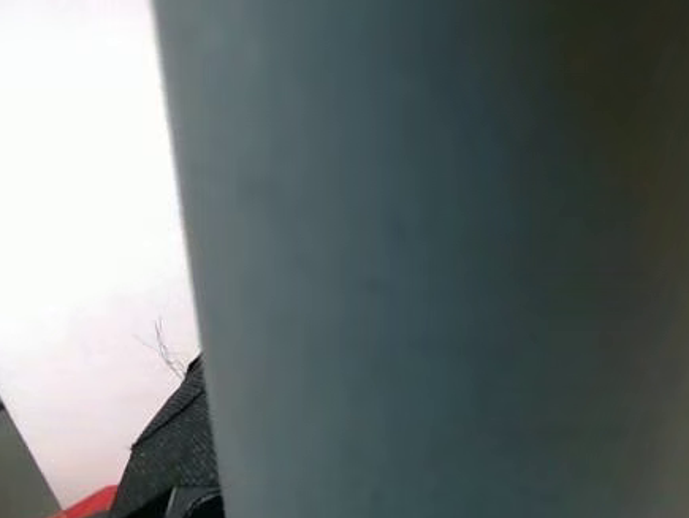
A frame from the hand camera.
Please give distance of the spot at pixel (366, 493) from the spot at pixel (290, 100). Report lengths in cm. 3.6 cm
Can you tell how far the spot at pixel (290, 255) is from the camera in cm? 5.4 cm
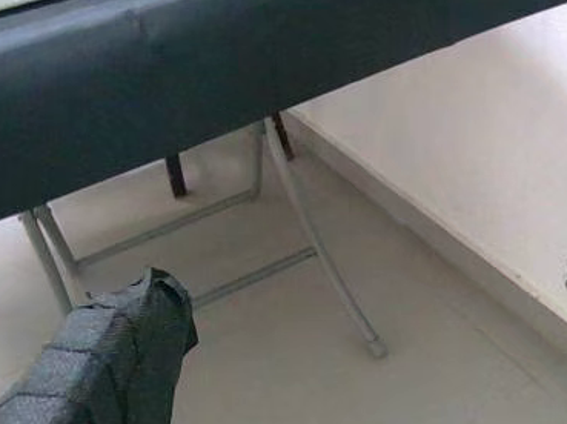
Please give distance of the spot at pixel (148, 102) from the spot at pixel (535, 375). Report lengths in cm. 79.9 cm
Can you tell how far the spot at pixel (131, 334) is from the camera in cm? 8.2 cm
